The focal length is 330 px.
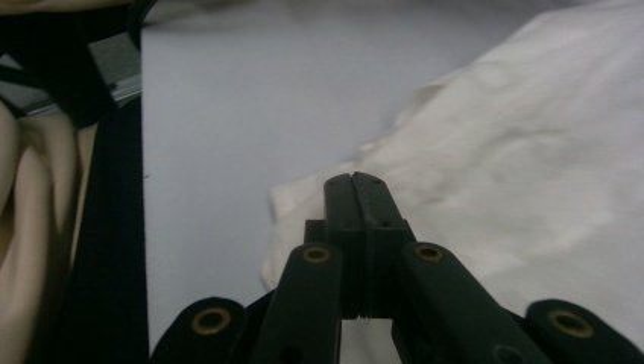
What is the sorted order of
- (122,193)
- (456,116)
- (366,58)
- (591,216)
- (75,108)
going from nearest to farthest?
(591,216)
(456,116)
(366,58)
(122,193)
(75,108)

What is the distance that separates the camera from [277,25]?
21.5 centimetres

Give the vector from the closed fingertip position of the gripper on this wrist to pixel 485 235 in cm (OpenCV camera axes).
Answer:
(5.3, 1.4, 1.2)

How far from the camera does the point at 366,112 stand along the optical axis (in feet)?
0.536

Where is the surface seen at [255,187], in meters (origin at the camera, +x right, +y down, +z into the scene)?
(-0.030, 0.003, 0.153)

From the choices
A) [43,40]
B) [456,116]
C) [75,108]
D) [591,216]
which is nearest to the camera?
[591,216]

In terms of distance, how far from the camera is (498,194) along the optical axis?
0.433ft

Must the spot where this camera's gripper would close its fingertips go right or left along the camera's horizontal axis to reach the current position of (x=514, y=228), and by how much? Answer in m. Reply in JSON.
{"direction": "right", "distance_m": 0.064}

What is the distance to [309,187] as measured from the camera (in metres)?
0.146

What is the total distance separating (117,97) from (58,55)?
938 millimetres

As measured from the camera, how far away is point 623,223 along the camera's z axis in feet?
0.390

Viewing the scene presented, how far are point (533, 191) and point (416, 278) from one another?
9.6 cm

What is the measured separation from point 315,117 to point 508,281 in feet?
0.359

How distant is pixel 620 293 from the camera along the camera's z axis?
0.108 meters

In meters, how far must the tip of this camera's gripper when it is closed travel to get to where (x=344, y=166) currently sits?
0.039

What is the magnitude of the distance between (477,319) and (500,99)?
0.440 feet

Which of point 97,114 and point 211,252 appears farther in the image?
point 97,114

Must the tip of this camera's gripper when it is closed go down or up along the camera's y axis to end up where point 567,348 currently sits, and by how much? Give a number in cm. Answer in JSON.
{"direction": "down", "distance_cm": 1.9}

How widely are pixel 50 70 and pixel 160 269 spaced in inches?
14.00

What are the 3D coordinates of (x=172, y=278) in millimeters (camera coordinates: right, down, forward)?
(-63, 42, 140)

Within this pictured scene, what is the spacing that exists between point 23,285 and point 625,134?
1.047ft

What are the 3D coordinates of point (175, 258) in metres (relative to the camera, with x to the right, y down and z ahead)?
(-0.064, 0.034, 0.144)

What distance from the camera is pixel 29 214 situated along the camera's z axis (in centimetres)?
21.7

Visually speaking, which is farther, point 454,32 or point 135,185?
point 135,185

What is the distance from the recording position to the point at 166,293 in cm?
13.7

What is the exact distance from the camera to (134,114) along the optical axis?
30.9 centimetres

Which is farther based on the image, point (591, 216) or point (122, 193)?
point (122, 193)
